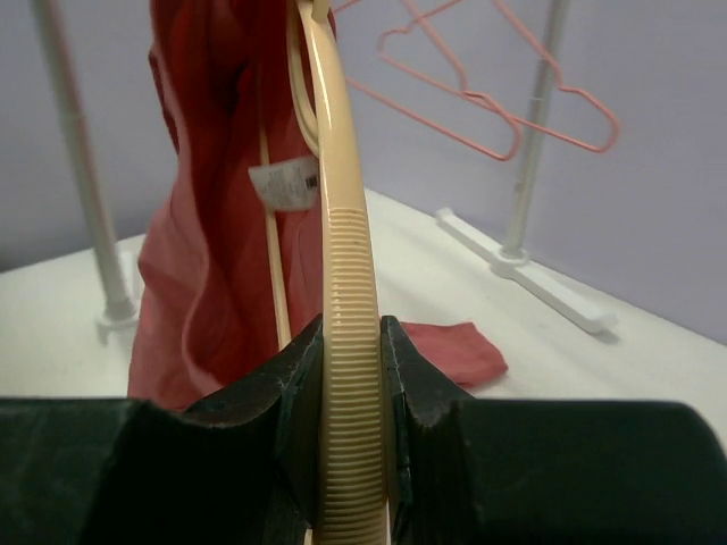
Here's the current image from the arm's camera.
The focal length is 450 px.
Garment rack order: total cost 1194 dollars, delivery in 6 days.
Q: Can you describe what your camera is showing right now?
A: My gripper is around a pale, ribbed hanger with a red garment on it, above a white surface where a rack with white poles and some empty pinkish hangers stands.
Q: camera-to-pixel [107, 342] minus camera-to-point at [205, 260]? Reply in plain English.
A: 29.8 cm more distance.
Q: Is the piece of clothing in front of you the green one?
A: No, the clothing in front of me is red.
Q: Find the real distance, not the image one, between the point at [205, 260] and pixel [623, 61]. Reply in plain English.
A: It comes to 56.8 cm.
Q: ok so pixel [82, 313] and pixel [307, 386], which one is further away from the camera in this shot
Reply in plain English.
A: Pixel [82, 313] is the more distant one.
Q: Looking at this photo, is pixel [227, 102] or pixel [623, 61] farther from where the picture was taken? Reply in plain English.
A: Pixel [623, 61] is the farther one.
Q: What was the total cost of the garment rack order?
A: The total cost of the order was 1194 dollars.
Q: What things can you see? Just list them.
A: Red garment, hangers, white rack poles, white surface, gripper fingers
